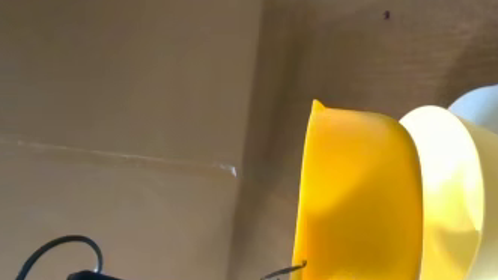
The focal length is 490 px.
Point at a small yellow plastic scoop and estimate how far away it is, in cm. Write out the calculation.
Position in the image: (358, 214)
Edge pixels: (298, 215), (419, 227)
Size in pixels = √((419 - 298)² + (227 - 215)²) = 122 px
Physical size ≈ 3.0 cm
Distance from the camera = focal length · physical size / size in pixels = 490 · 3.0 / 122 = 12.0 cm
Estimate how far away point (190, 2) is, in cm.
103.5
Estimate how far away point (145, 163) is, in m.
1.032
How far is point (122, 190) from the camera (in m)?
1.023
